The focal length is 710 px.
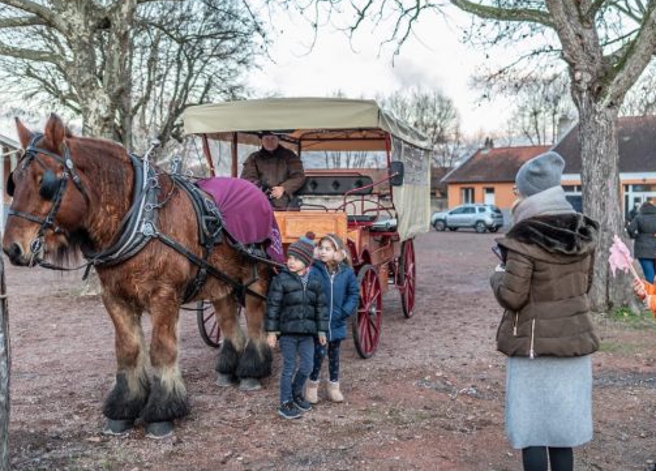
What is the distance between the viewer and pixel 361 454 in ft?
14.7

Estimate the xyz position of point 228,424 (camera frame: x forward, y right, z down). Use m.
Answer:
(5.13, -0.70, 1.35)

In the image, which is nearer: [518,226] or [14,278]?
[518,226]

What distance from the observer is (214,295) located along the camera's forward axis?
571cm

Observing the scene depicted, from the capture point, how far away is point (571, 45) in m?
9.15

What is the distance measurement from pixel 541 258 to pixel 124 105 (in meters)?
11.1

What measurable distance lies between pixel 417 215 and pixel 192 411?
14.9ft

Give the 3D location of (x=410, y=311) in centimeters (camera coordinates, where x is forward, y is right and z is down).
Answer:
(985, 115, 106)

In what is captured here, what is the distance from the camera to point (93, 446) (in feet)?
15.4

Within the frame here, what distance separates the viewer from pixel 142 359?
500cm

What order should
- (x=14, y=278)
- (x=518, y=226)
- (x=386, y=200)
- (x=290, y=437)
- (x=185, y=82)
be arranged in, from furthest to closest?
(x=185, y=82) → (x=14, y=278) → (x=386, y=200) → (x=290, y=437) → (x=518, y=226)

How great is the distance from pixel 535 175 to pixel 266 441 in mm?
2630

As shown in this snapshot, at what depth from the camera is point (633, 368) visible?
6610 mm

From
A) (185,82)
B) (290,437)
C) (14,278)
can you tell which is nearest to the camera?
(290,437)

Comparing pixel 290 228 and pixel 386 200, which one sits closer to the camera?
pixel 290 228

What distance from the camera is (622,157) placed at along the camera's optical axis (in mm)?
37902

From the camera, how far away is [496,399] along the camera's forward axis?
222 inches

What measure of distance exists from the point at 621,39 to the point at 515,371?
9897 mm

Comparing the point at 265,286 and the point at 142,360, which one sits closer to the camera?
the point at 142,360

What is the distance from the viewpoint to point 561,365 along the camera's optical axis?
3.22 metres

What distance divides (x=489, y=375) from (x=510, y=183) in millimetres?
41625

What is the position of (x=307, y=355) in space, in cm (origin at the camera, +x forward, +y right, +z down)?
(531, -15, 89)

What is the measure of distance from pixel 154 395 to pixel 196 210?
1.35 m
